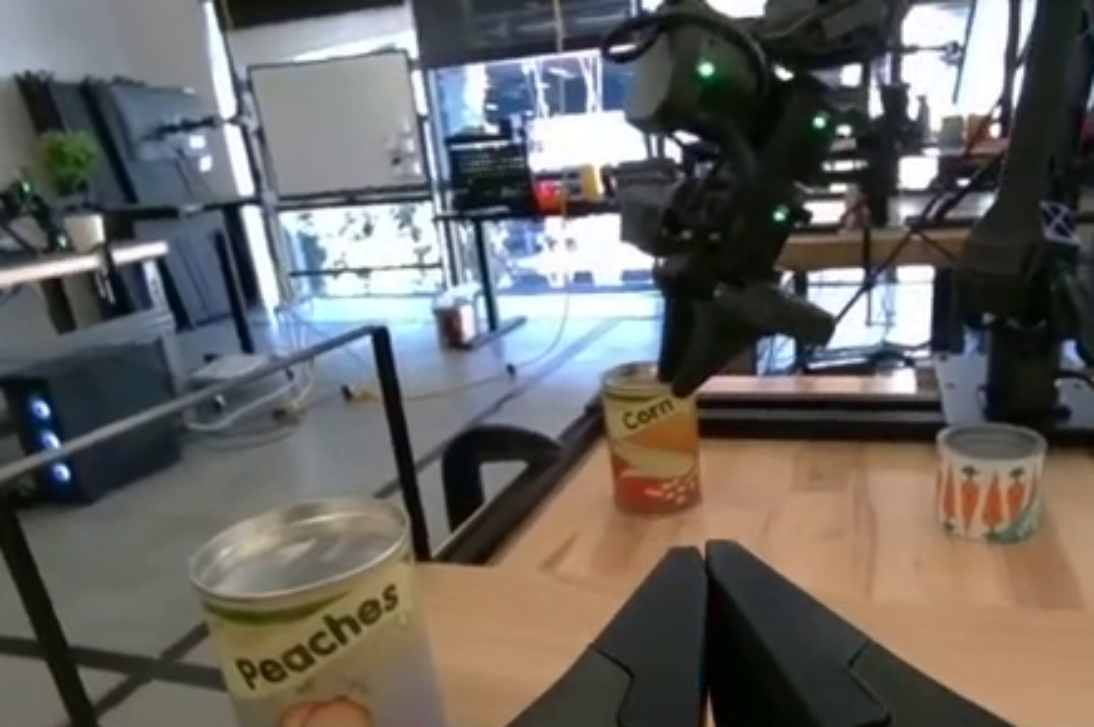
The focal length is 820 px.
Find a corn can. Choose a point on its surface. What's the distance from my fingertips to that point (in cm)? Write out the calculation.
Where the fingertips would meet: pixel (697, 578), depth: about 11.0 cm
Corn can: pixel (653, 442), depth: about 56.7 cm
Forward = object depth - fingertip depth = 56.7 - 11.0 = 45.7 cm
Right of the fingertips: about 1.1 cm
Down from the fingertips: about -1.5 cm
Straight-line distance = sqrt(forward^2 + right^2 + down^2) = sqrt(45.7^2 + 1.1^2 + (-1.5)^2) = 45.7 cm
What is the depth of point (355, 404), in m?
3.759
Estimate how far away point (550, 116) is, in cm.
402.7
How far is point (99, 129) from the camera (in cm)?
402.0
